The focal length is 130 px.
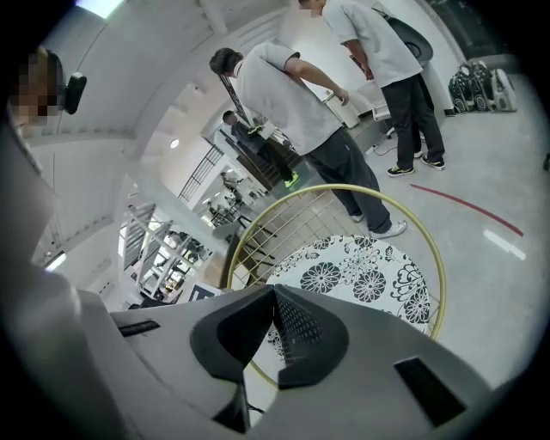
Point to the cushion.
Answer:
[365,276]

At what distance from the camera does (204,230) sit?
1828 millimetres

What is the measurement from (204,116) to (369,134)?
729.2cm

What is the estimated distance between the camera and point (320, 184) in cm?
173.2

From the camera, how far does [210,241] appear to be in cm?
183.9

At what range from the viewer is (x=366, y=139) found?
146.5 cm

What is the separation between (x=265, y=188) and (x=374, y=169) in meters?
2.639

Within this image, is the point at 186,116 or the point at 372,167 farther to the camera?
the point at 186,116

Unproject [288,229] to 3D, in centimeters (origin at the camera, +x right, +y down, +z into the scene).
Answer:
(18.0, 15.4, 183.3)

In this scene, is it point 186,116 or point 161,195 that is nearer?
point 161,195

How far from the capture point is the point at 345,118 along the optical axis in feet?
6.151

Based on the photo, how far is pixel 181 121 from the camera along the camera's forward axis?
15.664 feet

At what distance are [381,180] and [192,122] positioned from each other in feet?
26.153

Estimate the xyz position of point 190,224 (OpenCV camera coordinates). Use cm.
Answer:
(-126.3, 8.4, 172.4)

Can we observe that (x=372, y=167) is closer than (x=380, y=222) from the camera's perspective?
No

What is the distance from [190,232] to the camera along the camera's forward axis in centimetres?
176.9

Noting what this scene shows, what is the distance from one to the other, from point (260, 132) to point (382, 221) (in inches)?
79.23

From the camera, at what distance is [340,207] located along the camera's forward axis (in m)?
1.326
